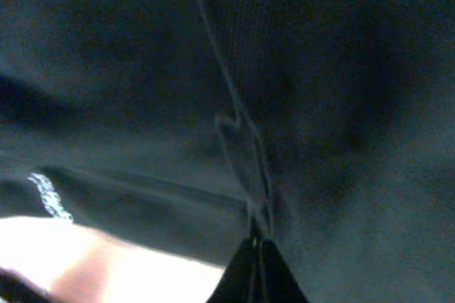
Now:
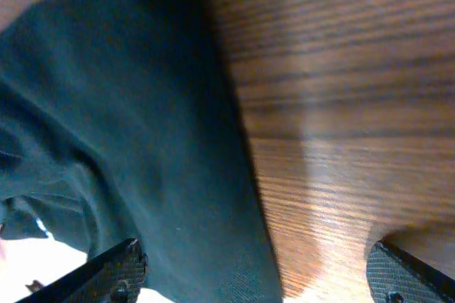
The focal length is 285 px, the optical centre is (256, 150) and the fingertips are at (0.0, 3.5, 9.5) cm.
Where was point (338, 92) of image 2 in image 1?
out of view
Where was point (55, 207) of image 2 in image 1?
[101, 185]
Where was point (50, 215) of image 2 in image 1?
[84, 193]
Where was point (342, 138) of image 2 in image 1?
out of view
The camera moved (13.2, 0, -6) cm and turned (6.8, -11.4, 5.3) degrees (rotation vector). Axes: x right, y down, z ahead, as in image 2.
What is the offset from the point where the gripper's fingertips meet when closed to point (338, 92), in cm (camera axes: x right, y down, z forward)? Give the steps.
Match in image 1: out of view, so can't triangulate
Estimated depth ≈ 8.6 cm
Right of the camera = (x - centre x) * depth / focal length = (338 - 256) * 8.6 / 285 = 2.5 cm
Down from the camera = (y - centre y) * depth / focal length = (92 - 150) * 8.6 / 285 = -1.8 cm
Offset = (right, down, depth) - fingertips = (2.5, -1.8, 8.6) - (0.0, 3.5, 9.5) = (2.5, -5.3, -0.9) cm
Is that point where the fingertips would close? no
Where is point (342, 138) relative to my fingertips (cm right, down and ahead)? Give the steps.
Match in image 1: out of view, so can't triangulate
Estimated depth ≈ 9.0 cm
Right of the camera = (x - centre x) * depth / focal length = (342 - 256) * 9.0 / 285 = 2.7 cm
Down from the camera = (y - centre y) * depth / focal length = (138 - 150) * 9.0 / 285 = -0.4 cm
Offset = (right, down, depth) - fingertips = (2.7, -0.4, 9.0) - (0.0, 3.5, 9.5) = (2.7, -3.9, -0.5) cm
Is that point where the fingertips would close? no
